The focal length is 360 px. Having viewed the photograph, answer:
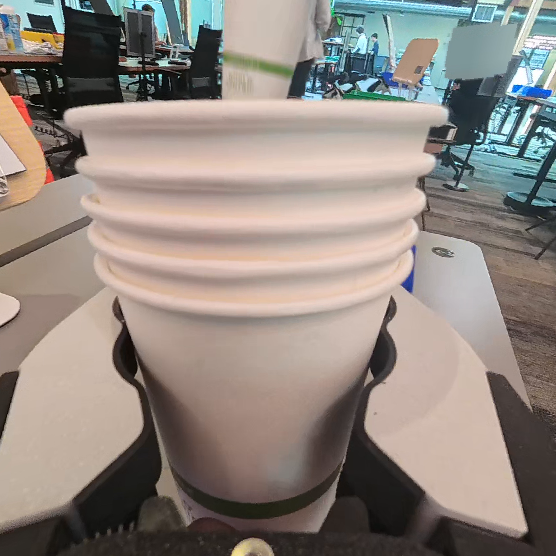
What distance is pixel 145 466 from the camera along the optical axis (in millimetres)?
66

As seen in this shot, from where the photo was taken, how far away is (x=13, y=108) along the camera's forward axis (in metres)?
0.328

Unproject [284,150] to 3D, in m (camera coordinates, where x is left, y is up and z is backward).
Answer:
(-0.001, 0.020, -0.060)

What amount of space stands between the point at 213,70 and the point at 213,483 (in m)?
4.104

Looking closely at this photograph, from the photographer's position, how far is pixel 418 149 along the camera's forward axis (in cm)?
7.4

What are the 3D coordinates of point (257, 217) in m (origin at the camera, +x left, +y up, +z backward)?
(0.004, 0.010, -0.063)

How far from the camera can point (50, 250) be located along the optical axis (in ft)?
1.504

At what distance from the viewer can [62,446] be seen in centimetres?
6.4

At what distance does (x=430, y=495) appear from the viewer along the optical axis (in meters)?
0.059

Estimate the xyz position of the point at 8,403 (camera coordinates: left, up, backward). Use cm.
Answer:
(5.8, -2.7, -7.2)

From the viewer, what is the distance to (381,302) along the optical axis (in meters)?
0.085

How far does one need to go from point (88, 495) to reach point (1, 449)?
0.022 m

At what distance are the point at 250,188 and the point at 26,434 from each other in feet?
0.207

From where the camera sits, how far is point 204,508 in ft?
0.348

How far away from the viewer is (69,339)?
0.302 ft
